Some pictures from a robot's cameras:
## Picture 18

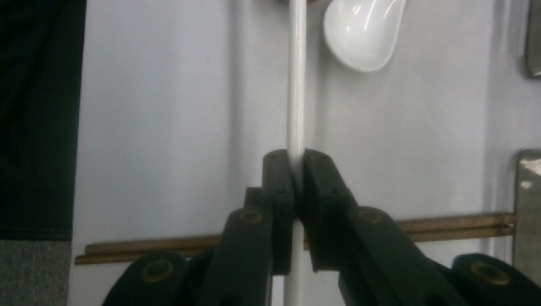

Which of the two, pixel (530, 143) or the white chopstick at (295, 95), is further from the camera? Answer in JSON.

{"value": "pixel (530, 143)"}

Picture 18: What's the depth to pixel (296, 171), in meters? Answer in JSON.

{"value_m": 0.091}

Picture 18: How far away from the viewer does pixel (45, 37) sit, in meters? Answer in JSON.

{"value_m": 0.172}

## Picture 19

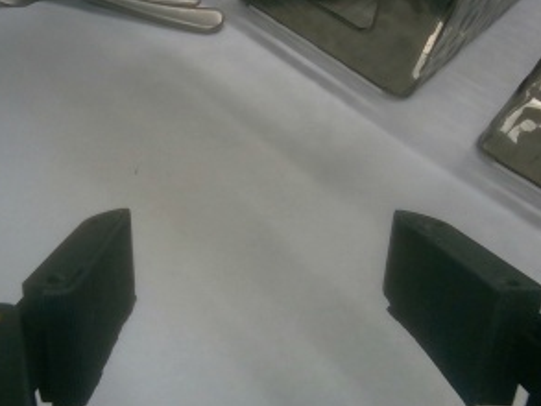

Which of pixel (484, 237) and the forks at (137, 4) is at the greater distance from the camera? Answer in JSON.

{"value": "forks at (137, 4)"}

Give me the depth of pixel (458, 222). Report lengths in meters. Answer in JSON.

{"value_m": 0.222}

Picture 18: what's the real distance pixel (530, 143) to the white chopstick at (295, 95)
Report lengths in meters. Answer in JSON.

{"value_m": 0.192}

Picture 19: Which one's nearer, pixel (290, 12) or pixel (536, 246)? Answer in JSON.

{"value": "pixel (536, 246)"}

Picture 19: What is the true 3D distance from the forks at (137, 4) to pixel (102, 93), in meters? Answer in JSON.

{"value_m": 0.085}

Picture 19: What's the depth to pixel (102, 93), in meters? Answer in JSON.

{"value_m": 0.255}

